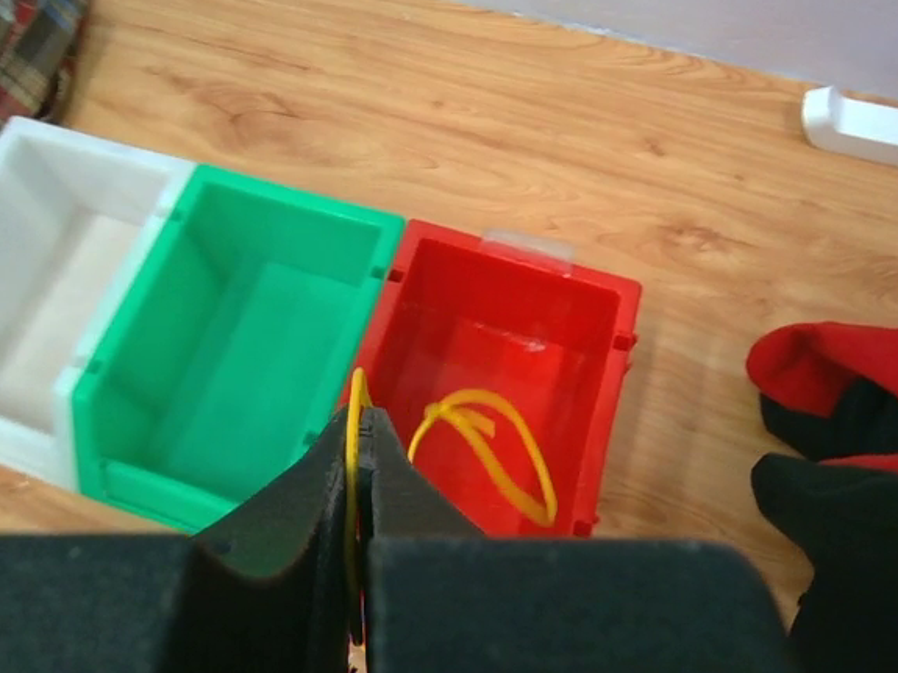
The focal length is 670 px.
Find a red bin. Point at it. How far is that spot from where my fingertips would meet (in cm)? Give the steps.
Where the fingertips would meet: at (363, 425), depth ~ 14.9 cm
Red bin: at (586, 317), depth ~ 35.0 cm
Forward = object depth - fingertip depth = 35.0 - 14.9 = 20.1 cm
Right of the fingertips ~ 10.8 cm
Down from the fingertips ~ -2.9 cm
Straight-line distance = sqrt(forward**2 + right**2 + down**2) = sqrt(20.1**2 + 10.8**2 + (-2.9)**2) = 23.0 cm
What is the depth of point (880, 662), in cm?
17.3
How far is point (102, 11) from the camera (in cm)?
52.6
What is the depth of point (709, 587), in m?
0.03
